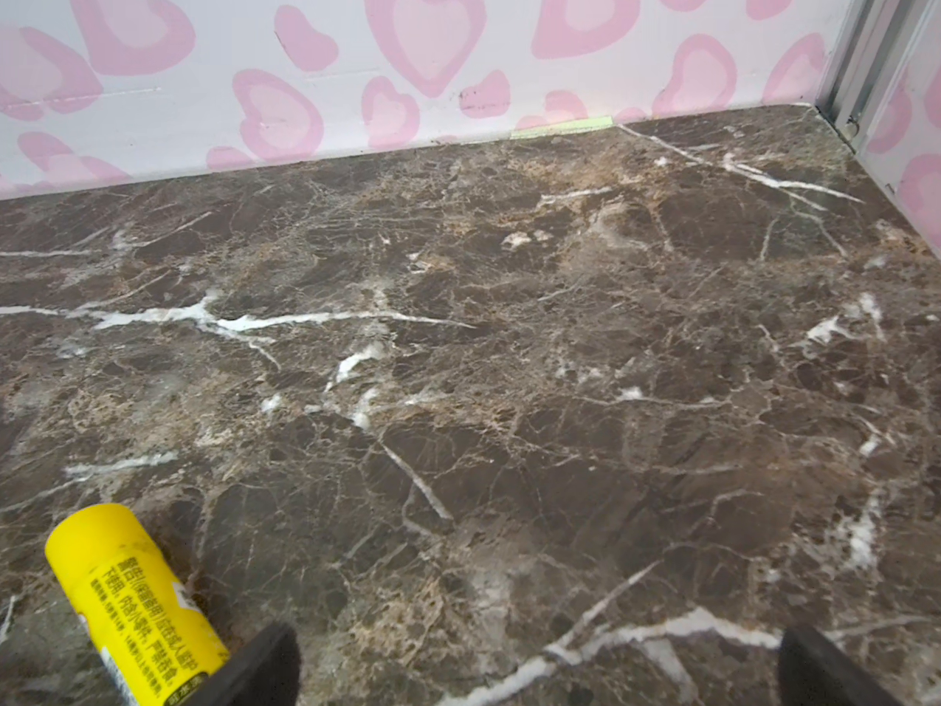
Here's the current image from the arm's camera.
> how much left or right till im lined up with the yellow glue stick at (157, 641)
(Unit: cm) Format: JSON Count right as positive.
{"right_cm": -11}
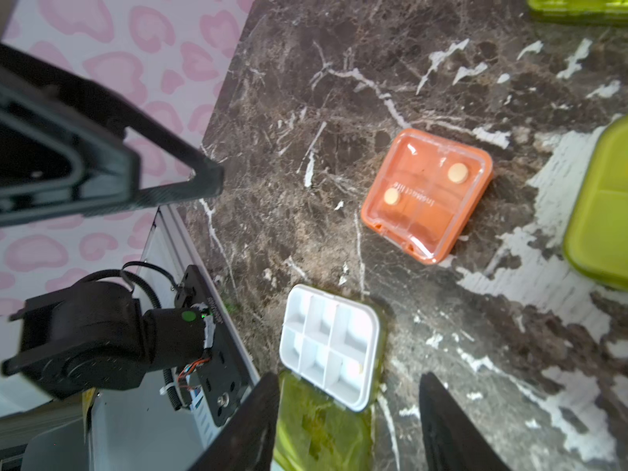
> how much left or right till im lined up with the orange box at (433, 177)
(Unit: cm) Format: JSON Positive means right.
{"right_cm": 5}
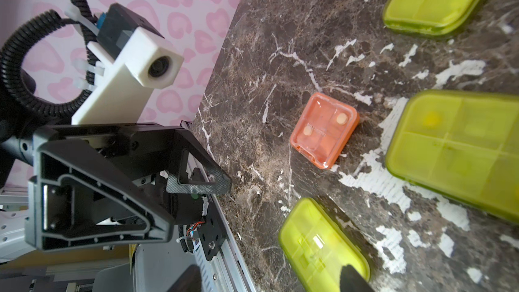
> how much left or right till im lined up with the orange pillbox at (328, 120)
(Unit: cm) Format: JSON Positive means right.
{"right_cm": 7}
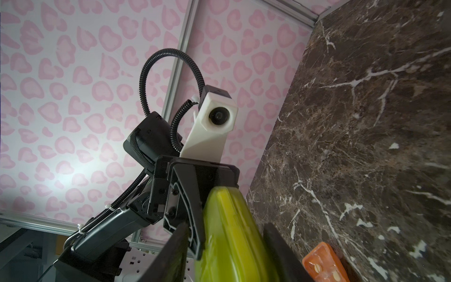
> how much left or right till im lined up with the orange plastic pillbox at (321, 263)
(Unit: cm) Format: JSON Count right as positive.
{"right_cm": 16}
